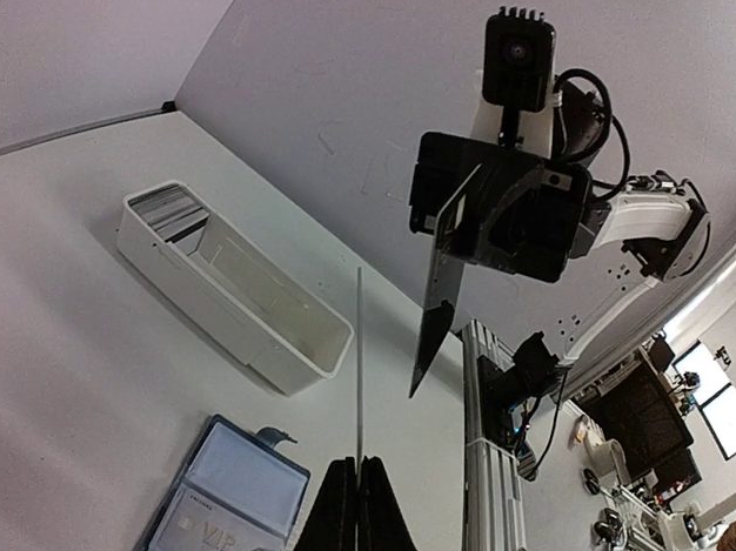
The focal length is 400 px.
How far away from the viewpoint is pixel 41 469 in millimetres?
189

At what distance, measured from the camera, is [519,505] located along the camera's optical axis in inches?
19.02

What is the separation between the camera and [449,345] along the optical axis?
718 millimetres

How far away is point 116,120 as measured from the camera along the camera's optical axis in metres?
0.54

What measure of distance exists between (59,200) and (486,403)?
0.67 metres

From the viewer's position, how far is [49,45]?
304mm

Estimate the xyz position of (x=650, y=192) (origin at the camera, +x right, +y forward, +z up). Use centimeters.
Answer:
(33.4, 38.6, 9.7)

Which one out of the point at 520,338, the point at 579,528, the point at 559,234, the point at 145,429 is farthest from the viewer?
the point at 520,338

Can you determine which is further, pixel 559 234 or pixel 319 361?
pixel 319 361

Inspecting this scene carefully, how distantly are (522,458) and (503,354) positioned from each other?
26.2 cm

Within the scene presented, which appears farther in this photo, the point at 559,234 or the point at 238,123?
the point at 238,123

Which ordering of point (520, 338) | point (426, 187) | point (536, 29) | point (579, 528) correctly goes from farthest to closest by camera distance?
point (520, 338), point (579, 528), point (426, 187), point (536, 29)

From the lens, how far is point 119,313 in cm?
32.2

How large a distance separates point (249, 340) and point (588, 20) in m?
0.70

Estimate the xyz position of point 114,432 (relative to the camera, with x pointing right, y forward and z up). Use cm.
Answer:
(-19.3, 24.9, -12.2)

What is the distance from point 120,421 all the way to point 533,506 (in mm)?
564

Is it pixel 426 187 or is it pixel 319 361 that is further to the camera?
pixel 319 361

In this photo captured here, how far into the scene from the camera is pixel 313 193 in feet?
2.38

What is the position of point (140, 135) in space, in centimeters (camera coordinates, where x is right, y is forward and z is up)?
(-34.9, 52.4, 21.5)

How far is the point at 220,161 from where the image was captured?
627mm

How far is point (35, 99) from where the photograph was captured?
341mm

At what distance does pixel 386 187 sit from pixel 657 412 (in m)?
1.70

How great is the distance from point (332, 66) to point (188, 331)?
1.636 ft
